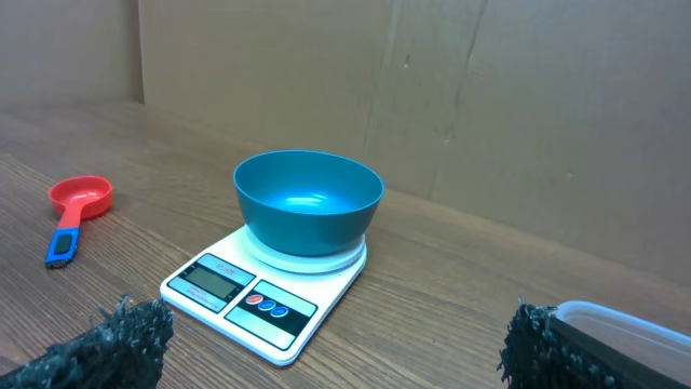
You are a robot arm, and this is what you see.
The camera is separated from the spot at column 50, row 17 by 29 in.
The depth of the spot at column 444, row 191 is 25 in.
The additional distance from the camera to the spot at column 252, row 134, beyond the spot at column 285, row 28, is 5 in.
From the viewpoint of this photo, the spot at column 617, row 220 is 20 in away.
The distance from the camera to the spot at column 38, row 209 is 17 in.
